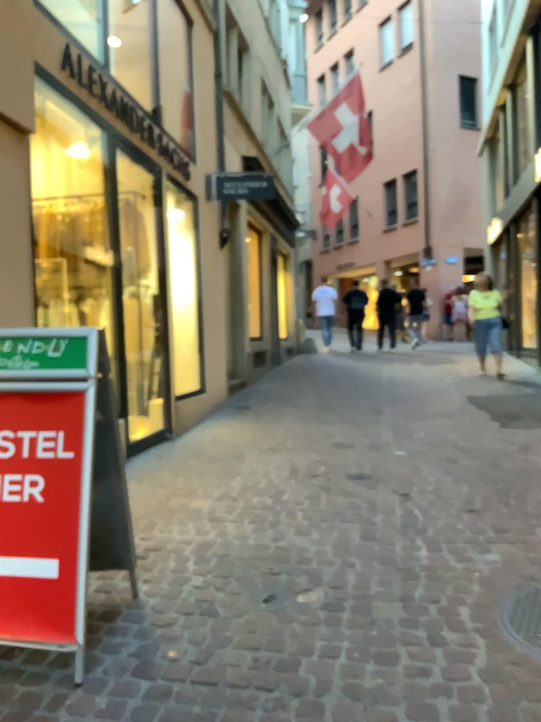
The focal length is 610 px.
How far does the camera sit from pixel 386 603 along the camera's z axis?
2.51m

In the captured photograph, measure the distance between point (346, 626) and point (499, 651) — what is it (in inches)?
21.6

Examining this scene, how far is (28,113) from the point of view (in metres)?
3.15

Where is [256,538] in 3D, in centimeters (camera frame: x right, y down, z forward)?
(-7, 97, 320)

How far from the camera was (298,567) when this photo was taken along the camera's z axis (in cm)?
287

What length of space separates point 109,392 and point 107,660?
3.13 feet

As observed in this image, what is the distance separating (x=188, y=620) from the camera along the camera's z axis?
241 cm

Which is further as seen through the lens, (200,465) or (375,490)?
(200,465)

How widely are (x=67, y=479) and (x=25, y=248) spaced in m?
1.59

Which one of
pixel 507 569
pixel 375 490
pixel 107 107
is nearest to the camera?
pixel 507 569

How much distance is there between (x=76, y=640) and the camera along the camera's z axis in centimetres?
212

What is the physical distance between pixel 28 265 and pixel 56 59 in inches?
55.1

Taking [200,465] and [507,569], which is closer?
[507,569]

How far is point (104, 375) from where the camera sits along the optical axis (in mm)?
2301

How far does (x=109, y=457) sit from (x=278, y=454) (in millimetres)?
2640

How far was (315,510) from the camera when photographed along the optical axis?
11.8 ft

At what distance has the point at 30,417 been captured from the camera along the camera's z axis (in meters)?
2.18

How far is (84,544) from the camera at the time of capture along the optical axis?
2078mm

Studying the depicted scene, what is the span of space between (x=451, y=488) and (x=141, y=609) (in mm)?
2247

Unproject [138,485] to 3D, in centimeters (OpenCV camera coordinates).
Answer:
(-89, 89, 414)

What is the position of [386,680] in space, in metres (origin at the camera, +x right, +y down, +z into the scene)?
(0.38, 1.07, 2.01)

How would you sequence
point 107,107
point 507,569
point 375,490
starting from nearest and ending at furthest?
point 507,569
point 375,490
point 107,107
